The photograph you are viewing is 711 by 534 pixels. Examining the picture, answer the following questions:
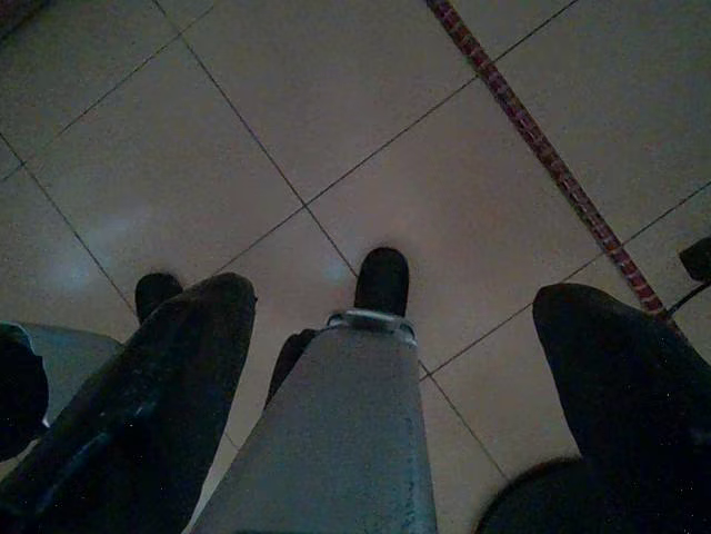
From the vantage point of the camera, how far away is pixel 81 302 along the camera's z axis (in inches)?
25.95

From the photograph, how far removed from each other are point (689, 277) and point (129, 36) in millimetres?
840

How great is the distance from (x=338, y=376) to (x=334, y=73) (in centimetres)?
51.3

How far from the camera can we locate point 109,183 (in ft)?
2.10

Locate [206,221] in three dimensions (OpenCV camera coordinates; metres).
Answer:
(-0.213, -0.058, 0.637)

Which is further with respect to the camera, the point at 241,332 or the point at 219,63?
the point at 219,63

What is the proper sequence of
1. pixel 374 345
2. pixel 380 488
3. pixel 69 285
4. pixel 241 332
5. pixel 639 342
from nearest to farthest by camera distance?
pixel 639 342 < pixel 241 332 < pixel 380 488 < pixel 374 345 < pixel 69 285

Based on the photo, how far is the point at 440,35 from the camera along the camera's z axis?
596 millimetres

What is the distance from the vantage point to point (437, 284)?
0.64 meters

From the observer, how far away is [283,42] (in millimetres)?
606

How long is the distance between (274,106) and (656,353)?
2.016 feet

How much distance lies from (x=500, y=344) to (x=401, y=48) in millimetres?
431

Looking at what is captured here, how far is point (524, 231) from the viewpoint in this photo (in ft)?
2.03

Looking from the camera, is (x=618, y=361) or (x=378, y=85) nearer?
(x=618, y=361)

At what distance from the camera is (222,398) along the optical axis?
8.3 cm

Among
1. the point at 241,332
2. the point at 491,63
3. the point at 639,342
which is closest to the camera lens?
the point at 639,342

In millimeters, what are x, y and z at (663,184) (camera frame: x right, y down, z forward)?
(410, -104, 587)

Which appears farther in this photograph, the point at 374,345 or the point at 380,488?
the point at 374,345

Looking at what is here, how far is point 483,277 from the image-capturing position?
0.63 metres

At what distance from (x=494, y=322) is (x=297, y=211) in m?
0.32

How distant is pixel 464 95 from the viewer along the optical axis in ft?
2.00

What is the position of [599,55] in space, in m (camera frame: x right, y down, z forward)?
(0.320, -0.271, 0.579)

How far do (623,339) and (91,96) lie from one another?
2.408 feet
